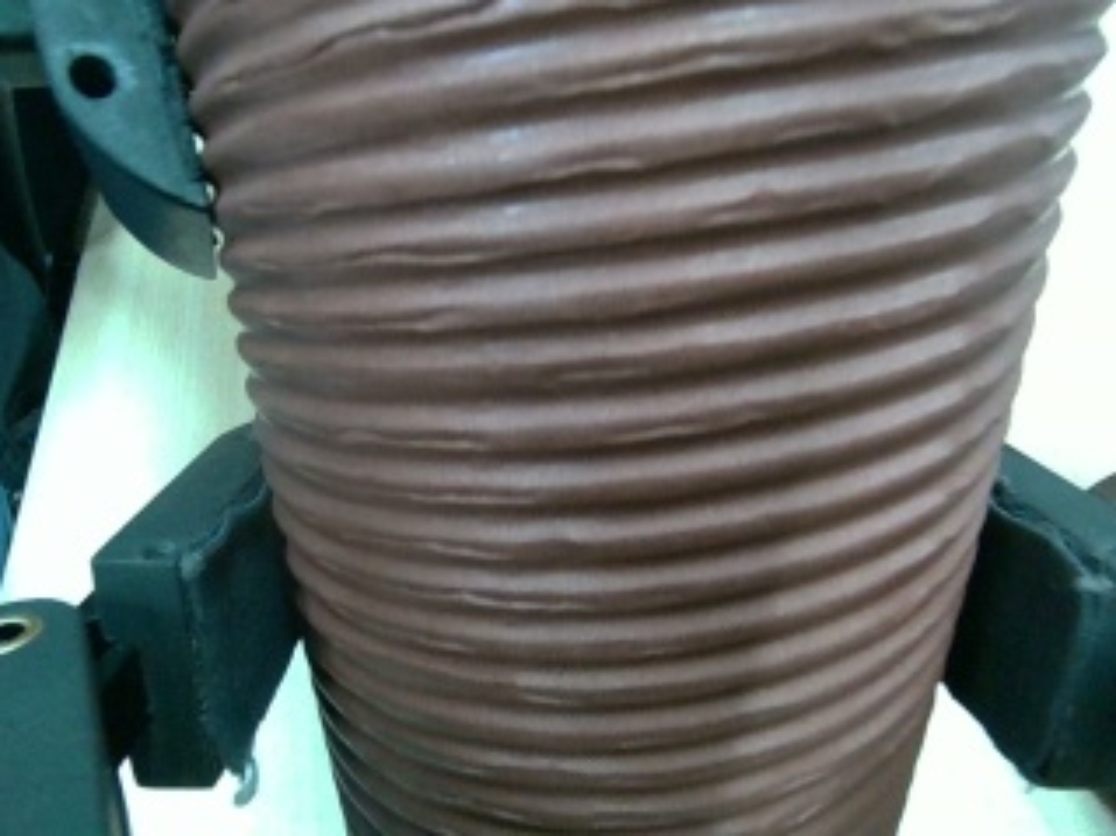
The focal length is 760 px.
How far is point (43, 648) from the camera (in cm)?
5.9
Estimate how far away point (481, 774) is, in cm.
6.3
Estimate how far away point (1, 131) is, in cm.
32.9
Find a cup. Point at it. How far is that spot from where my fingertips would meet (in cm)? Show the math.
Where the fingertips would meet: at (593, 460), depth ~ 11.2 cm
Cup: at (634, 418), depth ~ 4.9 cm
Forward = object depth - fingertip depth = 4.9 - 11.2 = -6.3 cm
Right of the fingertips ~ -0.2 cm
Down from the fingertips ~ -0.6 cm
Straight-line distance = sqrt(forward**2 + right**2 + down**2) = sqrt((-6.3)**2 + (-0.2)**2 + (-0.6)**2) = 6.3 cm
